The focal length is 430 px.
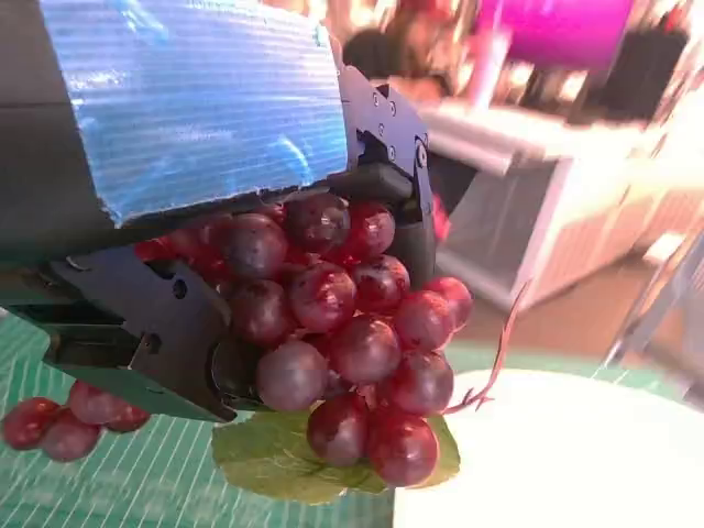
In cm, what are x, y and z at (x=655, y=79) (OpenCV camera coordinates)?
(109.0, -66.9, 152.7)

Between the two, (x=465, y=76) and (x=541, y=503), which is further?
(x=465, y=76)

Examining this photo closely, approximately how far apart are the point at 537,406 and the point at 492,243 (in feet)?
4.53

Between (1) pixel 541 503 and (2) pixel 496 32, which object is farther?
(2) pixel 496 32

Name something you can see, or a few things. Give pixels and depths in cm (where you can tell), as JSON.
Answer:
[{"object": "plate", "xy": [549, 451], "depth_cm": 29.6}, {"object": "green leaf", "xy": [281, 462]}, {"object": "grapes", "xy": [340, 329]}]

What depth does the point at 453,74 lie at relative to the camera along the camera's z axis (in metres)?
1.47

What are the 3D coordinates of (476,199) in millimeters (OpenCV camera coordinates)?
(462, -245, 1576)

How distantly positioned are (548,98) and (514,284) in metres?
0.70

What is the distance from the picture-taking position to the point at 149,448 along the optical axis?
0.876ft

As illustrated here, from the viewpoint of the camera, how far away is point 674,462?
0.955 ft

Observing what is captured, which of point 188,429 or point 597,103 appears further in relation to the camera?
point 597,103

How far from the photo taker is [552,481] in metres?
0.28

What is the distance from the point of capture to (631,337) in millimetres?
1058

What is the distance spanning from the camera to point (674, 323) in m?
0.95

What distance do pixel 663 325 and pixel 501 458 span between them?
92.6cm

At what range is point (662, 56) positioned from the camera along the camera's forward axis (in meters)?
1.49

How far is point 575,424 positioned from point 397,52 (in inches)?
55.37

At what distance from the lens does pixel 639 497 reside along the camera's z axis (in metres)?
0.28
